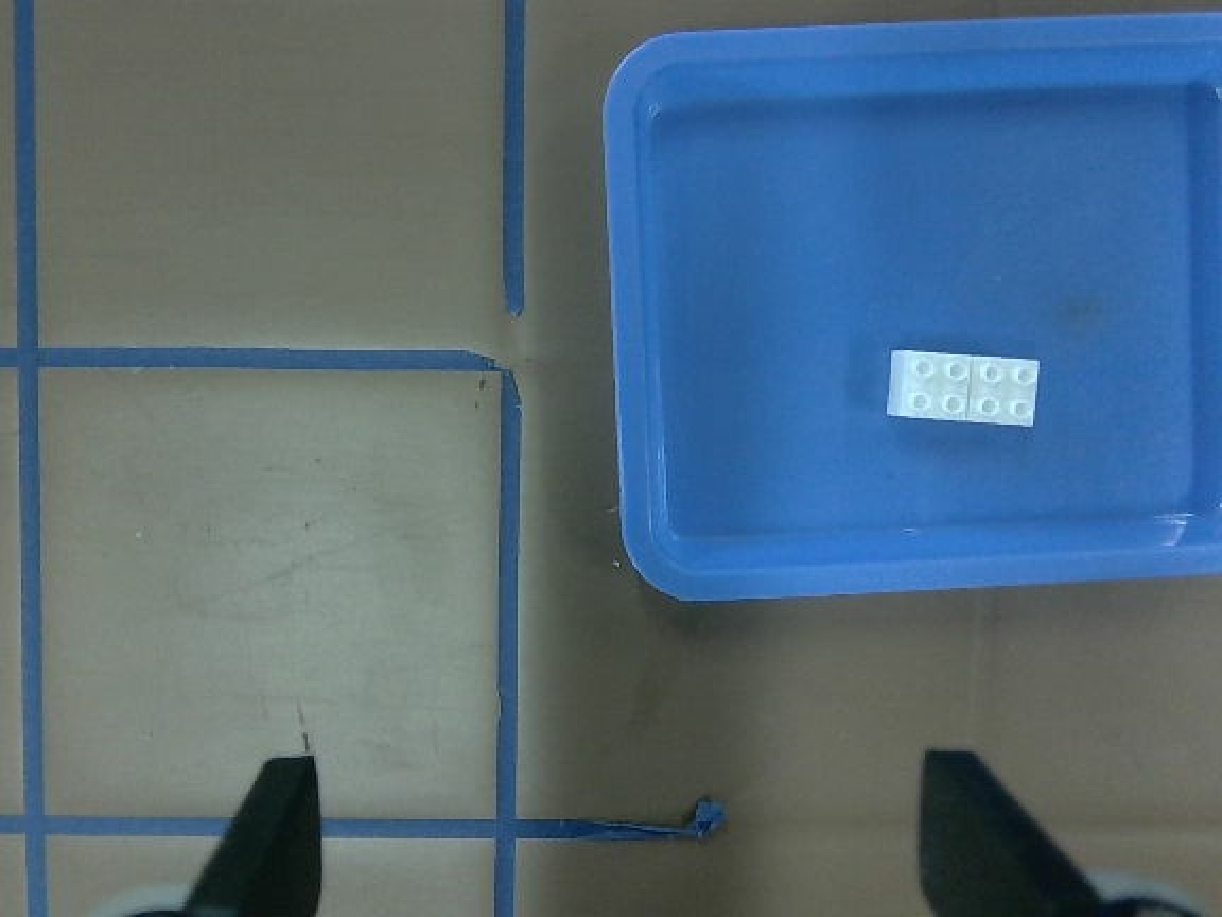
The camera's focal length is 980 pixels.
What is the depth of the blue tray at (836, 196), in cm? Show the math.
True span ≈ 26.6 cm
Edge pixels: (910, 23), (935, 587)
Span in pixels = sqrt((935 - 910)^2 + (587 - 23)^2) = 565 px
Depth = focal length * true span / span in pixels = 980 * 26.6 / 565 = 46.1 cm
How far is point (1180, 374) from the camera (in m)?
0.497
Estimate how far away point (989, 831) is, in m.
0.123
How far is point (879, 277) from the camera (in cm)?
49.3
